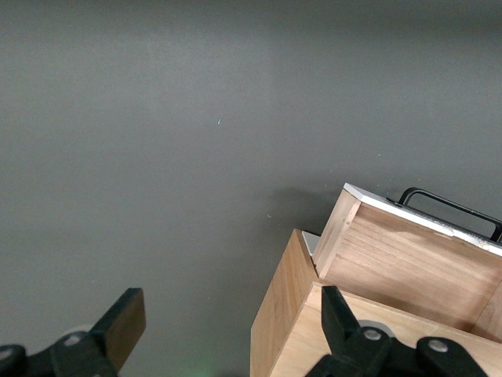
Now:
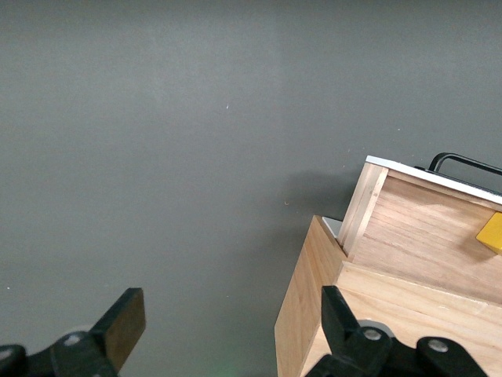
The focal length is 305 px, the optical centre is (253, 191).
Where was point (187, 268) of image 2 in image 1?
[171, 270]
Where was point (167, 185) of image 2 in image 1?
[157, 192]
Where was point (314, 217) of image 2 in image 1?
[294, 231]
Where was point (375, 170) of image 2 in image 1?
[349, 200]
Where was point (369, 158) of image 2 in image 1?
[346, 185]
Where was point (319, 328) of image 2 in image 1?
[288, 339]
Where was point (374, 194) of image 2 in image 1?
[346, 222]
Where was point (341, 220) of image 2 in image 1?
[319, 236]
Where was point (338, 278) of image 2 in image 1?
[308, 297]
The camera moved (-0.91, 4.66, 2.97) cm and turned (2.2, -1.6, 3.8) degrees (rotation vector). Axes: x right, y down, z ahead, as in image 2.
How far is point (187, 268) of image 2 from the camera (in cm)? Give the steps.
Match in image 1: (171, 270)
Lens distortion: small
Without the rotation = (171, 270) rotated by (-2.2, 1.6, -3.8) degrees = (185, 287)
Parallax in y = 287 - 268 = 19 px
Pixels from centre = 287 - 191 = 96 px
Depth = (focal length * move down - pixels from centre * move ahead) / parallax = (305 * 4.66 - 96 * 2.97) / 19 = (1421.3 - 285.12) / 19 = 1136.18 / 19 = 59.8 cm
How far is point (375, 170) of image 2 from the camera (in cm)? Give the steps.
Match in image 1: (349, 200)
Lens distortion: small
Without the rotation = (349, 200) rotated by (-2.2, 1.6, -3.8) degrees = (359, 205)
Parallax in y = 205 - 170 = 35 px
Pixels from centre = 205 - 191 = 14 px
Depth = (focal length * move down - pixels from centre * move ahead) / parallax = (305 * 4.66 - 14 * 2.97) / 35 = (1421.3 - 41.58) / 35 = 1379.72 / 35 = 39.4 cm
